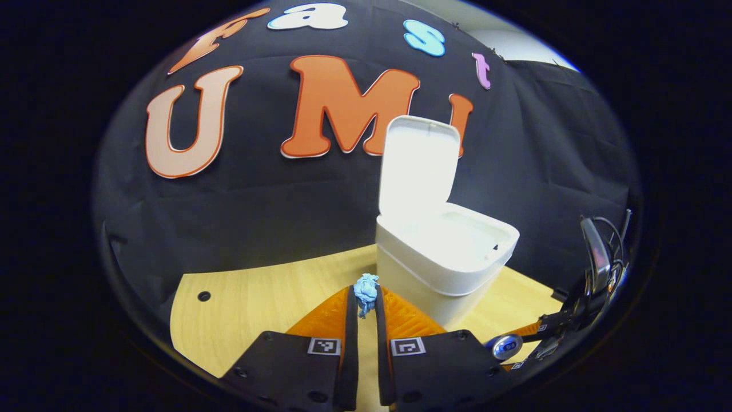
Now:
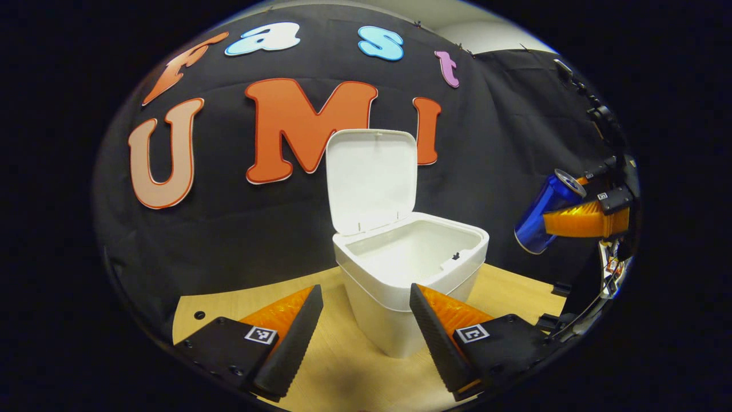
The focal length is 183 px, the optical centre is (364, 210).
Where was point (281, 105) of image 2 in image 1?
[327, 81]
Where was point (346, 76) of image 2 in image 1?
[392, 63]
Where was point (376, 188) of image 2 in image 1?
[420, 175]
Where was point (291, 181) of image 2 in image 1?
[326, 159]
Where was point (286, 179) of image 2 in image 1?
[322, 156]
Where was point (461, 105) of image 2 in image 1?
[490, 106]
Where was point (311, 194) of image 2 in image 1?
[343, 173]
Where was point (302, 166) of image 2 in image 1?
[340, 144]
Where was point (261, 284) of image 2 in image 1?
[277, 263]
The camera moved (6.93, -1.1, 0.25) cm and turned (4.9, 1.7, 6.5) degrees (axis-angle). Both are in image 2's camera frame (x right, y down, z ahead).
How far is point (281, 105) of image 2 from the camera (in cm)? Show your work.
Same point in image 1: (327, 81)
Lens distortion: too large to triangulate
Depth by eye ≈ 34.8 cm
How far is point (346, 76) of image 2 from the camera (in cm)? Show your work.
Same point in image 1: (392, 63)
Lens distortion: too large to triangulate
Depth by eye ≈ 40.2 cm
